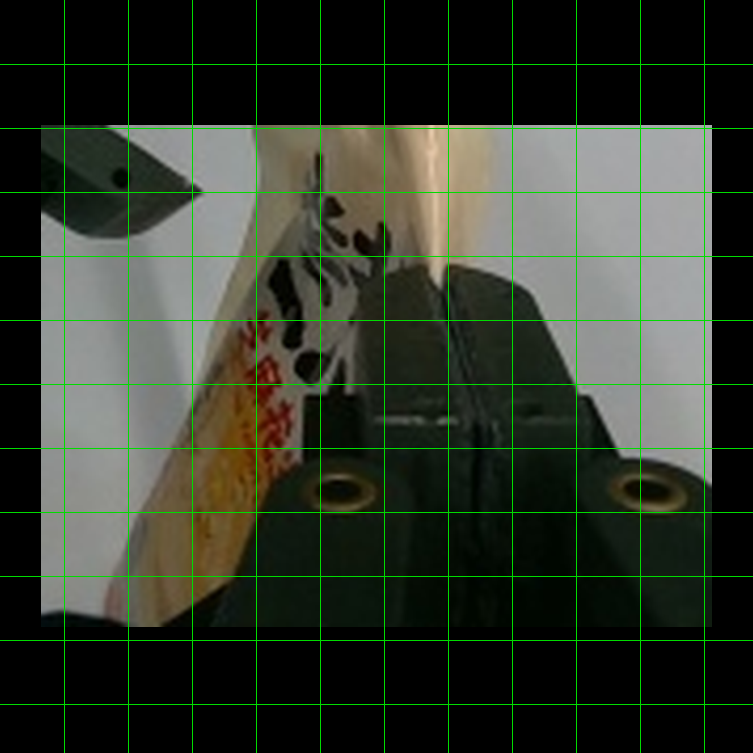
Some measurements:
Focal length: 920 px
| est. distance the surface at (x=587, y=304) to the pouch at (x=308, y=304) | 16.4 centimeters |
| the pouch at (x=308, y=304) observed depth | 13.4 centimeters |
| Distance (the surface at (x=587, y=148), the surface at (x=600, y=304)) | 6.1 centimeters |
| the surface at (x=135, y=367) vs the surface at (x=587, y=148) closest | the surface at (x=135, y=367) |
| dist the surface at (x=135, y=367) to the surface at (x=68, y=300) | 2.8 centimeters |
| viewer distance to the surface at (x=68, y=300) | 25.3 centimeters |
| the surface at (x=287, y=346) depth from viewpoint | 14.4 centimeters |
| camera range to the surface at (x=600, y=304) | 28.1 centimeters |
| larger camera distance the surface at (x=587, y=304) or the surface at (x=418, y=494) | the surface at (x=587, y=304) |
